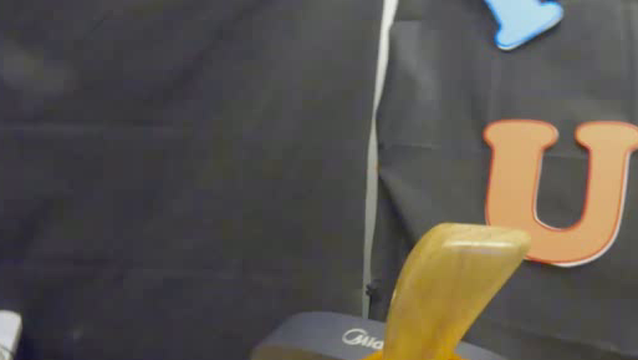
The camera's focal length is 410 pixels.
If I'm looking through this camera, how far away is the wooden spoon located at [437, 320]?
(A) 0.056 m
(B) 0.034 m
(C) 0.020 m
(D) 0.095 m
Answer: D
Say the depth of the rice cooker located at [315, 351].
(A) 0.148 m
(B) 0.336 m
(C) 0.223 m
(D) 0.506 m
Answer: C
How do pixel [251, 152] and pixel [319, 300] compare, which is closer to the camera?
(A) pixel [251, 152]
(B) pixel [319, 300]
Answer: B
